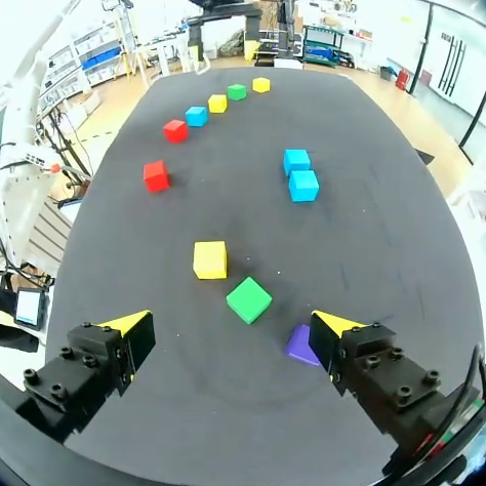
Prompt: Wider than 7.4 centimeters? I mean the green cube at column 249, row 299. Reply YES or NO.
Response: NO

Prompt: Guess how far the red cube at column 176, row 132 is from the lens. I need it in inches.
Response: 13.1 inches

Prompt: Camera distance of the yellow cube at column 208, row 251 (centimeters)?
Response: 21.1 centimeters

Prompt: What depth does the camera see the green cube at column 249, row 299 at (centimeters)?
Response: 18.8 centimeters

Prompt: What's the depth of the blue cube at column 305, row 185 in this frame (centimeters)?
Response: 25.1 centimeters

